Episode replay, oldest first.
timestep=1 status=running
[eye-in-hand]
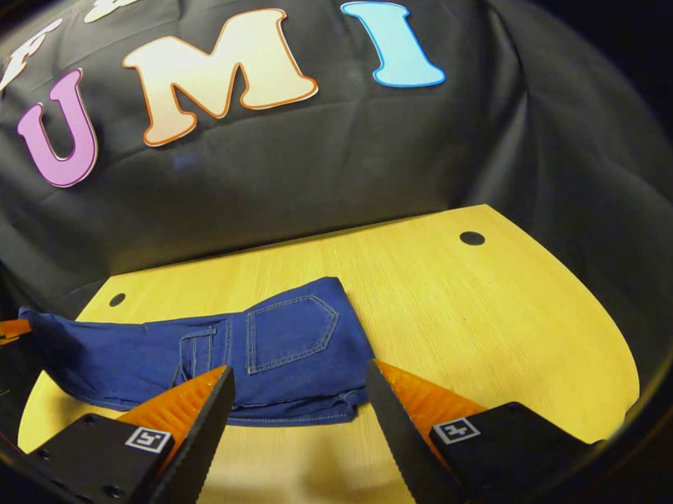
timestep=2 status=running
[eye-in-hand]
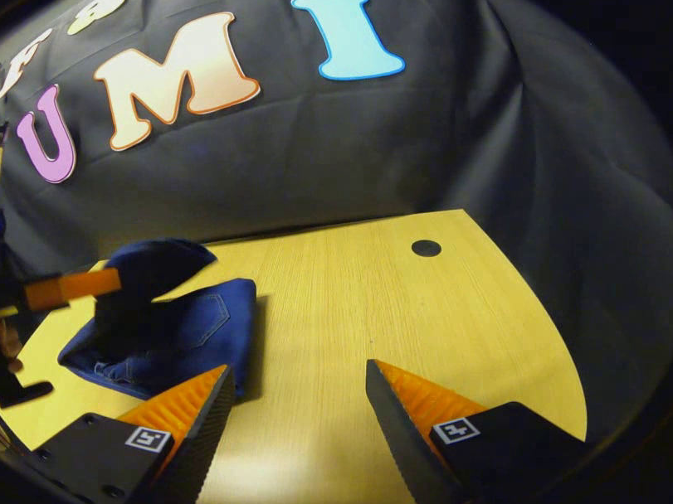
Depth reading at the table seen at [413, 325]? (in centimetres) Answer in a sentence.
In camera coordinates, the table seen at [413, 325] has a depth of 33.3 cm.
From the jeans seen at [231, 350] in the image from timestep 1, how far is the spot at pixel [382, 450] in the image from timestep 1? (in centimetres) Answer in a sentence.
The straight-line distance between the jeans seen at [231, 350] in the image from timestep 1 and the spot at pixel [382, 450] in the image from timestep 1 is 24.8 cm.
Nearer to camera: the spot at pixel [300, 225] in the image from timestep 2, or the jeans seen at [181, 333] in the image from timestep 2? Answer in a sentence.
Depth-wise, of the spot at pixel [300, 225] in the image from timestep 2 and the jeans seen at [181, 333] in the image from timestep 2, the nearer is the jeans seen at [181, 333] in the image from timestep 2.
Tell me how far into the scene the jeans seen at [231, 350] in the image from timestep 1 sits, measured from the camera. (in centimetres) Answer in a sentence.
The distance between the lens and the jeans seen at [231, 350] in the image from timestep 1 is 32.2 cm.
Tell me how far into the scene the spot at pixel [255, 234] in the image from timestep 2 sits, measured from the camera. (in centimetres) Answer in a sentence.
The range from the camera to the spot at pixel [255, 234] in the image from timestep 2 is 60.3 cm.
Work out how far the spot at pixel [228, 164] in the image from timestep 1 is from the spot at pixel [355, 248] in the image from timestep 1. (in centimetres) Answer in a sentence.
The spot at pixel [228, 164] in the image from timestep 1 and the spot at pixel [355, 248] in the image from timestep 1 sit about 32.7 cm from each other.
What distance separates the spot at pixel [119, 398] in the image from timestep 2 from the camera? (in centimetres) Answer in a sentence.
Relative to the camera, the spot at pixel [119, 398] in the image from timestep 2 sits at a depth of 24.2 cm.
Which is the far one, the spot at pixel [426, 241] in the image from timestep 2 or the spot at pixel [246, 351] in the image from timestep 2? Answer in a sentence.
Checking the spot at pixel [426, 241] in the image from timestep 2 against the spot at pixel [246, 351] in the image from timestep 2, the farther from the camera turns out to be the spot at pixel [426, 241] in the image from timestep 2.
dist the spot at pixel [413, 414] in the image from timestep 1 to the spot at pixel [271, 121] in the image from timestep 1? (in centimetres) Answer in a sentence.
The segment joining the spot at pixel [413, 414] in the image from timestep 1 and the spot at pixel [271, 121] in the image from timestep 1 has a length of 52.3 cm.
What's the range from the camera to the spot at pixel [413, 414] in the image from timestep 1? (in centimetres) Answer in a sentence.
The spot at pixel [413, 414] in the image from timestep 1 appears at a camera distance of 8.9 cm.
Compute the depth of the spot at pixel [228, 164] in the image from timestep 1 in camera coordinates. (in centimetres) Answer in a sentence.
The camera is separated from the spot at pixel [228, 164] in the image from timestep 1 by 46.6 cm.
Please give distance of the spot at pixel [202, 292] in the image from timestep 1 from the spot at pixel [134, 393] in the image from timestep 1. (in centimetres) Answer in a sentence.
The straight-line distance between the spot at pixel [202, 292] in the image from timestep 1 and the spot at pixel [134, 393] in the image from timestep 1 is 29.2 cm.
